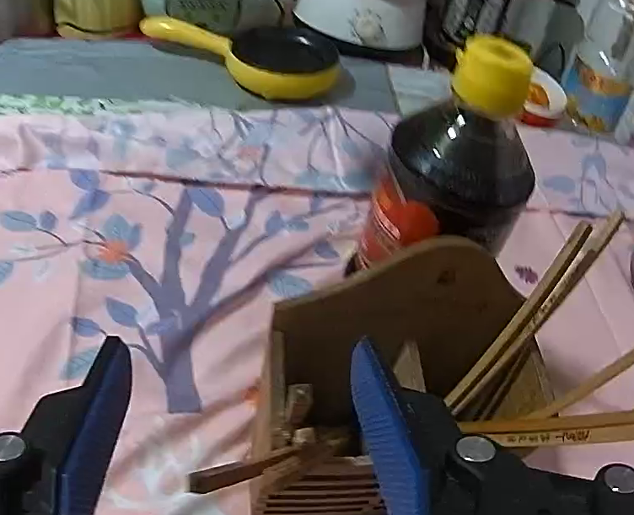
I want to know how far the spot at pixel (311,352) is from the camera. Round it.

25 centimetres

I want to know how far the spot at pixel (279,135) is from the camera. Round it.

56 centimetres

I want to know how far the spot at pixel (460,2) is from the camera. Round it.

77 centimetres

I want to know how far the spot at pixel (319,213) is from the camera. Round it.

49 centimetres

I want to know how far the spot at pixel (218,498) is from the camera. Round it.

31 centimetres

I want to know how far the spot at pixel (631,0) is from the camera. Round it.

62 centimetres

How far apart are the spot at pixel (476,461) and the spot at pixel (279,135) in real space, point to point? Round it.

51 centimetres

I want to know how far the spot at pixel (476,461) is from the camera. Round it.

8 centimetres

